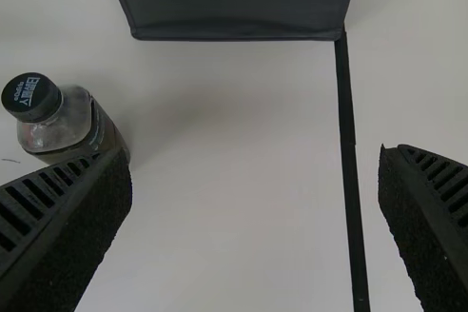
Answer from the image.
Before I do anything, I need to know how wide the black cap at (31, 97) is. around 4.2 cm
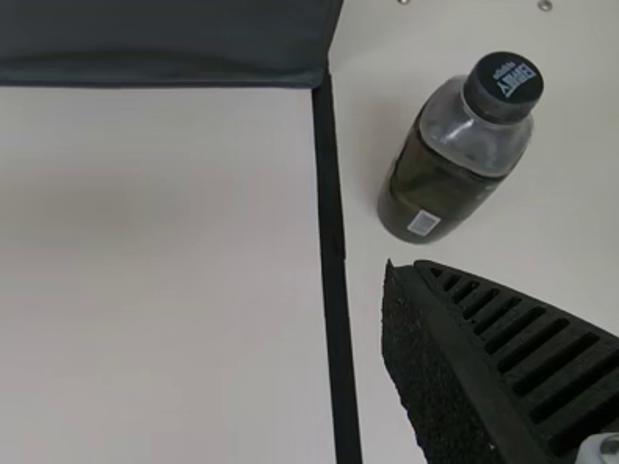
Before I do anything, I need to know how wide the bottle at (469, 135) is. around 6.5 cm
